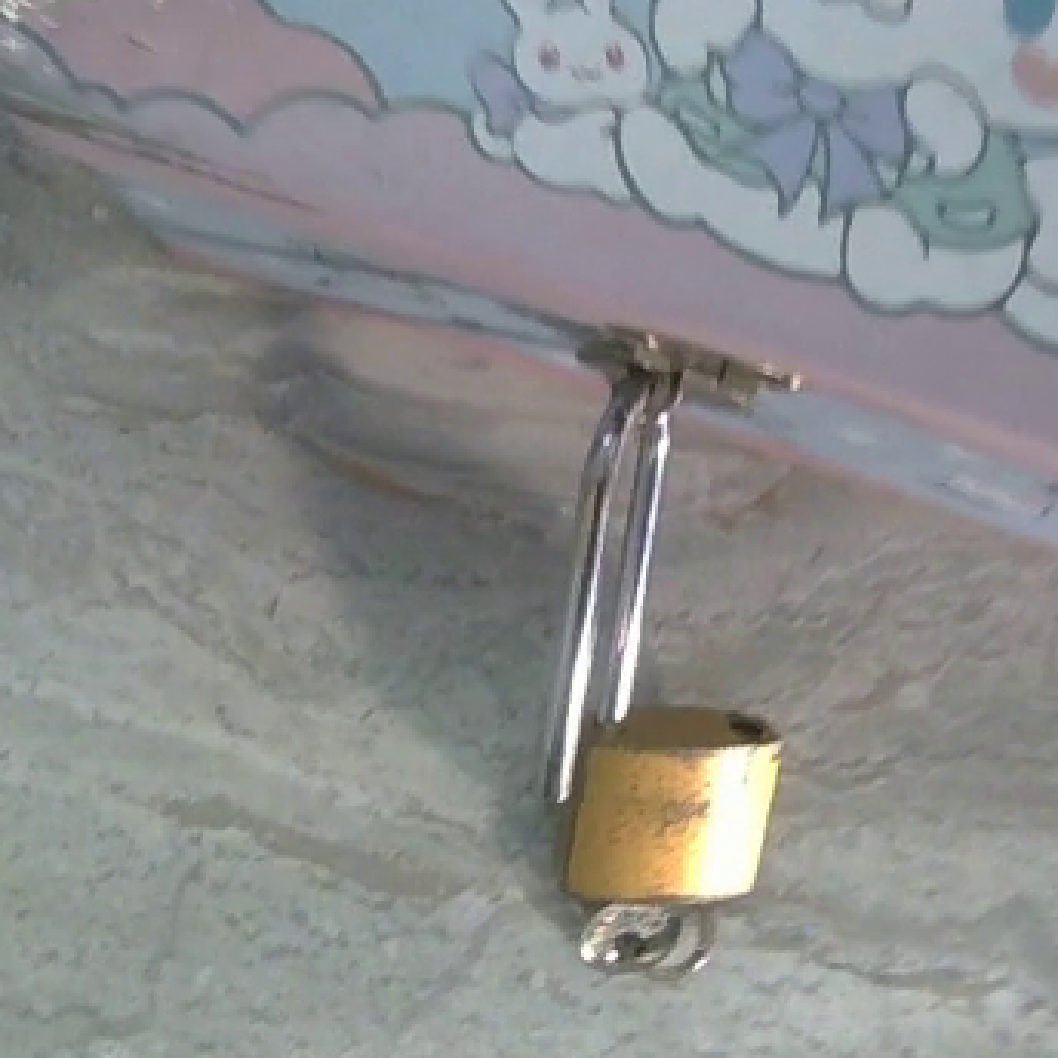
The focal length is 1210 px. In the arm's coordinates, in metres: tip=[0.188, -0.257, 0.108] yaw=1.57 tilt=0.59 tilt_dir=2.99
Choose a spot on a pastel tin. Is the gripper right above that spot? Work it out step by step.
Pastel tin: pixel (758, 41)
Going straight down, the gripper lands at: (482, 719)
Gap right in the picture ~ 0.024 m
Gap up in the picture ~ 0.077 m
Picture right, in the arm's axes = (cos(yaw), sin(yaw)) = (cos(1.57), sin(1.57)) = (0.001, 1.000)
Picture up, in the arm's axes = (-sin(yaw), cos(yaw)) = (-1.000, 0.001)
Move = gap right * picture right + gap up * picture up = 0.024 * (0.001, 1.000) + 0.077 * (-1.000, 0.001) = (-0.077, 0.024) m
Goal = tip + move = (0.188, -0.257) + (-0.077, 0.024) = (0.111, -0.233) m
Distance to move = sqrt((-0.077)**2 + 0.024**2) = 0.081 m
Lined up (within 0.02 m)? 0.081 >= 0.02, so no
